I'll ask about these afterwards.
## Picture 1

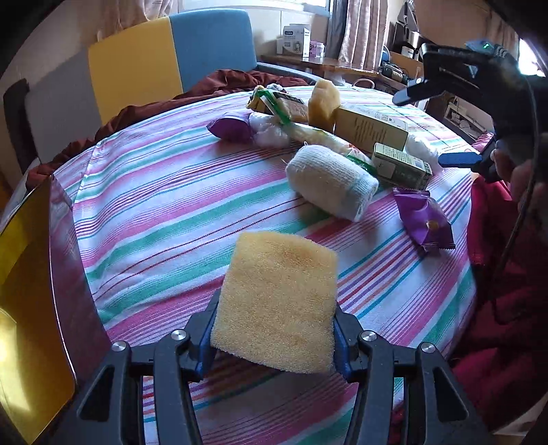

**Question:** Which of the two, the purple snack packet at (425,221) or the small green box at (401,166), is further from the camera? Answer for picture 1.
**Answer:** From the camera's viewpoint, the farther of the purple snack packet at (425,221) and the small green box at (401,166) is the small green box.

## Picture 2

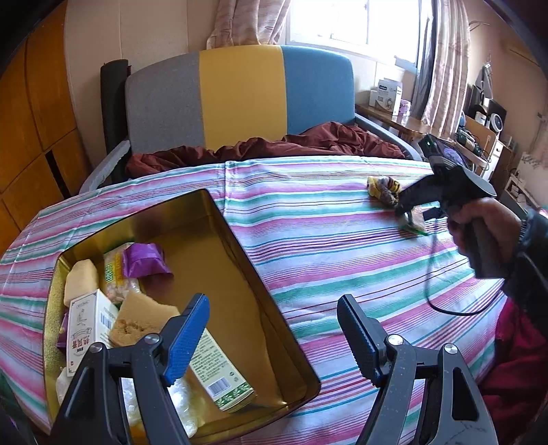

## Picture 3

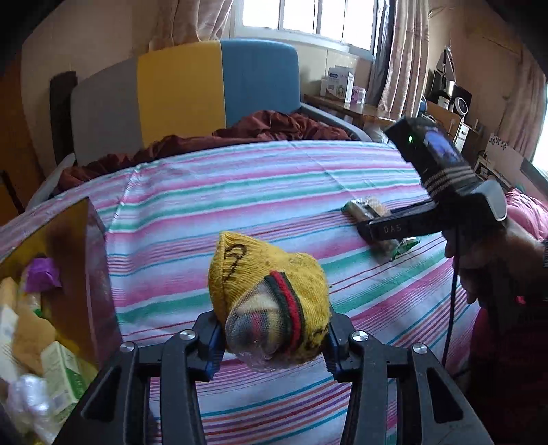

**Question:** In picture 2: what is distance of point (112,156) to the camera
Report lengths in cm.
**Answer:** The photo places point (112,156) at a depth of 62.1 centimetres.

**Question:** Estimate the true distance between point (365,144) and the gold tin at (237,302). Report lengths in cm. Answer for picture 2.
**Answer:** The actual distance between point (365,144) and the gold tin at (237,302) is close to 73.4 centimetres.

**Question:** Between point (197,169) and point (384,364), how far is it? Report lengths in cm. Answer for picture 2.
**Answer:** Taking depth into account, point (384,364) and point (197,169) are 46.7 centimetres apart.

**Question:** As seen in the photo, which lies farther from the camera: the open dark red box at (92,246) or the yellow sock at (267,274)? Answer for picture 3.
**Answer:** Of the pair the open dark red box at (92,246) and the yellow sock at (267,274), the one farther out is the open dark red box.

